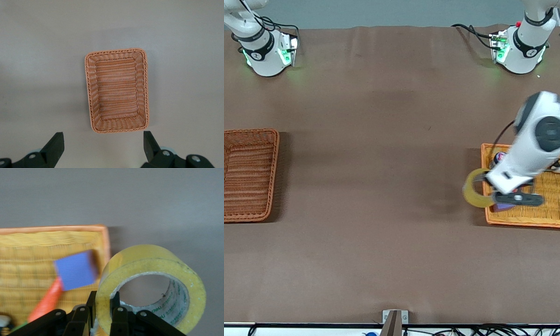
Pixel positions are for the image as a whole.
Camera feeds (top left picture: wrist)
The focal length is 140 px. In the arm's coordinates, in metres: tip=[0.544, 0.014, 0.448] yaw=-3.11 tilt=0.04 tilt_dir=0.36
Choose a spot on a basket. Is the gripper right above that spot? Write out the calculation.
Basket: pixel (117, 95)
Spot straight below the gripper: (113, 85)
Gap right in the picture ≈ 0.019 m
Gap up in the picture ≈ -0.045 m
Picture right, in the arm's axes = (cos(yaw), sin(yaw)) = (cos(-3.11), sin(-3.11)) = (-1.000, -0.032)
Picture up, in the arm's axes = (-sin(yaw), cos(yaw)) = (0.032, -1.000)
Move = gap right * picture right + gap up * picture up = 0.019 * (-1.000, -0.032) + (-0.045) * (0.032, -1.000) = (-0.020, 0.044) m
Target = tip + move = (0.544, 0.014) + (-0.020, 0.044) = (0.524, 0.058) m
Distance to move = sqrt((-0.020)^2 + 0.044^2) = 0.048 m
Lined up (within 0.02 m)? 0.048 >= 0.02, so no
